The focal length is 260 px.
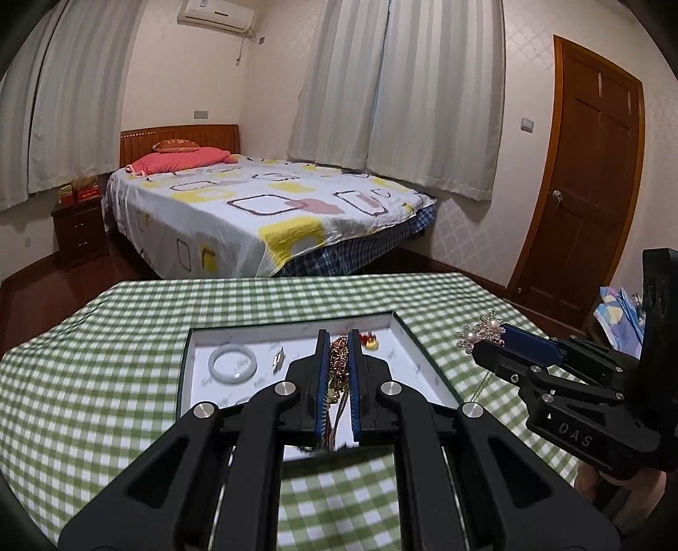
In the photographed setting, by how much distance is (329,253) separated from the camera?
78.5 centimetres

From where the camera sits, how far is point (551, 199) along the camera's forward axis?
4.042ft

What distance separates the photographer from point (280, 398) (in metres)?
0.073

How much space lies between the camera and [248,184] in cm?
110.4

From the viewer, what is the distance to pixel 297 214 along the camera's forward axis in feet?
2.461

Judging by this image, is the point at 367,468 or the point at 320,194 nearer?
the point at 367,468

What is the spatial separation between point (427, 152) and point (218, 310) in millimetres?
1586

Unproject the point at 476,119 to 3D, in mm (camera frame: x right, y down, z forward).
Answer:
(867, -971, 1268)

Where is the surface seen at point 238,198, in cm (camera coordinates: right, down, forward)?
(-34.9, -25.8, 83.3)

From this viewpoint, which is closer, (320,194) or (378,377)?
(378,377)

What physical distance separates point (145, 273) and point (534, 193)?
2.578m

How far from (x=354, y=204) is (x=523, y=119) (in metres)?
1.328

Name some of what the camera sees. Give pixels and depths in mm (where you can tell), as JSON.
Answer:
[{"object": "green checked cloth", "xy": [105, 339]}, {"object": "nightstand", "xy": [80, 229]}, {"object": "jewelry tray", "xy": [428, 360], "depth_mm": 344}, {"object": "pale jade bangle", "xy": [232, 364]}, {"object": "wooden door", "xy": [589, 178]}, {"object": "bed", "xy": [254, 212], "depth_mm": 713}]

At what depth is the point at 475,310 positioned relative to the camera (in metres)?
0.535

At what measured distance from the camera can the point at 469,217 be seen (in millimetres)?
1609

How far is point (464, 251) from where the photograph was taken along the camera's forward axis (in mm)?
1712

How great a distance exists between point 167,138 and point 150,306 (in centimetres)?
225.4

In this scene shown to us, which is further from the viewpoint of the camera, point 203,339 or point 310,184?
point 310,184
